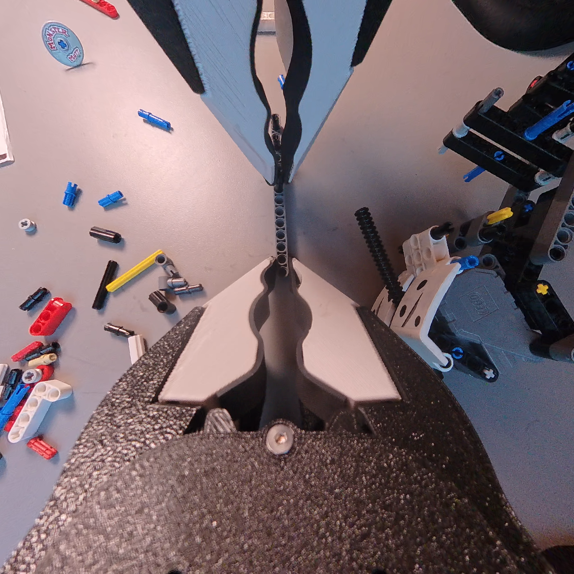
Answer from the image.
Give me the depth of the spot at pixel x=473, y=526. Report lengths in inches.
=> about 1.6 inches
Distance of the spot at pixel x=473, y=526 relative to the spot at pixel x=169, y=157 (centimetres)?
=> about 21.9 centimetres
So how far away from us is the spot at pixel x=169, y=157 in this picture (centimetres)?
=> about 17.1 centimetres
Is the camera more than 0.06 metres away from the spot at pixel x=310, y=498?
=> no
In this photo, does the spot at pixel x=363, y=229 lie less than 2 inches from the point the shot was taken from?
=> no
